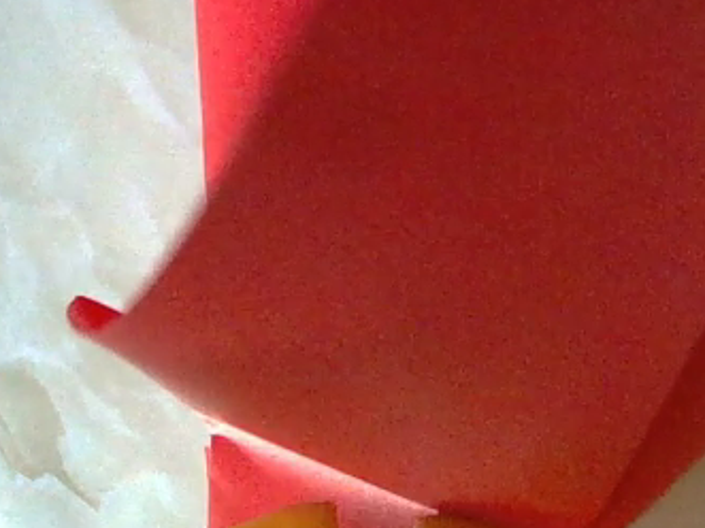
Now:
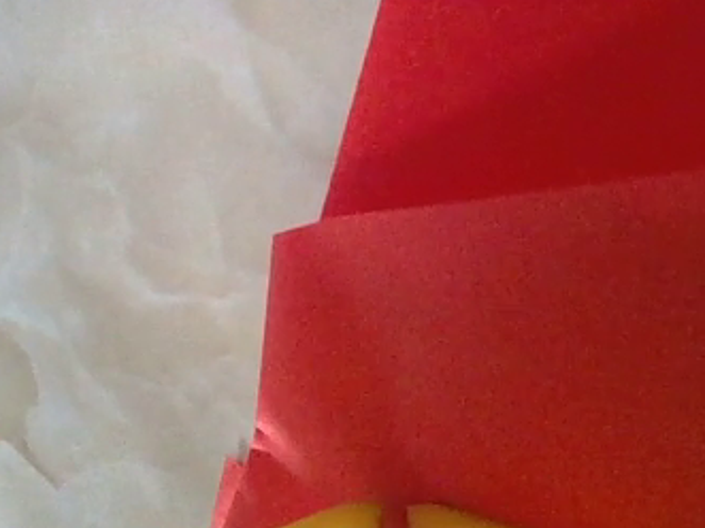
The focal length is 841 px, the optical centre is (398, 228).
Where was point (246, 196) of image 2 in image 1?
[171, 195]
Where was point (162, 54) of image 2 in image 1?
[77, 76]
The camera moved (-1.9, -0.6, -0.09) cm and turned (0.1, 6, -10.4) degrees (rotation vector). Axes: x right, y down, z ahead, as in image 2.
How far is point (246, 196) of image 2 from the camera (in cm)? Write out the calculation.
Same point in image 1: (171, 195)
Lens distortion: small
With the camera's turn undone = (171, 195) rotated by (-0.1, -6, 10.4) degrees = (84, 145)
Parallax in x = 84 - 246 = -162 px
Pixels from centre = 84 - 398 = -314 px
Depth = (focal length × move right - pixels from centre × move ahead) / parallax = (841 × (-1.9) - (-314) × (-0.09)) / (-162) = (-1597.9 - 28.26) / (-162) = -1626.16 / (-162) = 10.0 cm
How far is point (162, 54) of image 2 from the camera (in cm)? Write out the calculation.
Same point in image 1: (77, 76)
Lens distortion: small
With the camera's turn undone = (77, 76) rotated by (-0.1, -6, 10.4) degrees = (7, 4)
Parallax in x = 7 - 162 = -155 px
Pixels from centre = 7 - 398 = -391 px
Depth = (focal length × move right - pixels from centre × move ahead) / parallax = (841 × (-1.9) - (-391) × (-0.09)) / (-155) = (-1597.9 - 35.19) / (-155) = -1633.09 / (-155) = 10.5 cm
